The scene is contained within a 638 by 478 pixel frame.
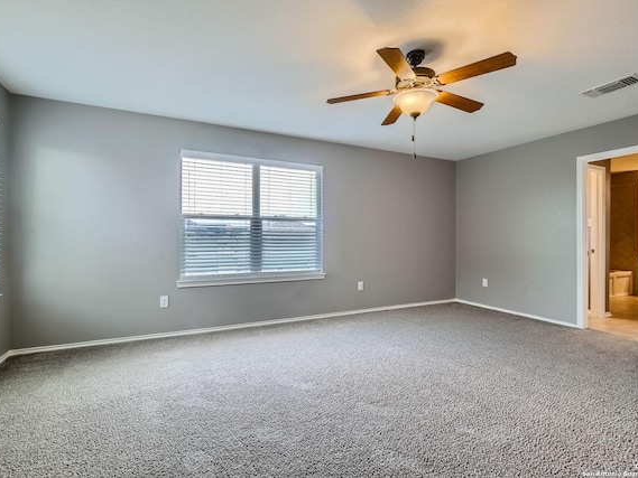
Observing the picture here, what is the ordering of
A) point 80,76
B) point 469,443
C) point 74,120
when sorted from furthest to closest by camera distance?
1. point 74,120
2. point 80,76
3. point 469,443

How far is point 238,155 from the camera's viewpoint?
4.12m

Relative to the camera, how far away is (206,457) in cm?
171

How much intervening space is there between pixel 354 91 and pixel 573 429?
2887mm

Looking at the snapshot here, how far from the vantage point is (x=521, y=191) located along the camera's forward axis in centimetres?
476

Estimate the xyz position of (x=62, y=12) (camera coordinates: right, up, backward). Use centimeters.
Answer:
(-151, 134, -205)

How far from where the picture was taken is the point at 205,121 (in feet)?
12.8

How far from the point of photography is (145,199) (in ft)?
12.1

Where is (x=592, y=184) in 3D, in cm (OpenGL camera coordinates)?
(381, 76, -466)

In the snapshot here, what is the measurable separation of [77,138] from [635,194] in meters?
8.87

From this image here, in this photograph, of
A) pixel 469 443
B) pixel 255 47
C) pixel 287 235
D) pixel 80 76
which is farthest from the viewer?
pixel 287 235

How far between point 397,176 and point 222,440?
433 centimetres

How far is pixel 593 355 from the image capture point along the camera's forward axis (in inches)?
122

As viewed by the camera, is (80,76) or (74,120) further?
(74,120)

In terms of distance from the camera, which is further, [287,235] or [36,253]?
[287,235]

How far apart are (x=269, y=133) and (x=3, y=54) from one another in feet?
7.98

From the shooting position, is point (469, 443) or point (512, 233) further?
point (512, 233)

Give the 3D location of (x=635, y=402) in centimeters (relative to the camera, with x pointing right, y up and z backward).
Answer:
(209, -108, -220)

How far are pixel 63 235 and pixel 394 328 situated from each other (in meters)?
3.63

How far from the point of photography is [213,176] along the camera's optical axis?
4013 millimetres

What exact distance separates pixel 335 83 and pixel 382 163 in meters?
2.39

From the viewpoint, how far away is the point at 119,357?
3139 millimetres

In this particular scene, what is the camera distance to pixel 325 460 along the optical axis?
5.47 ft
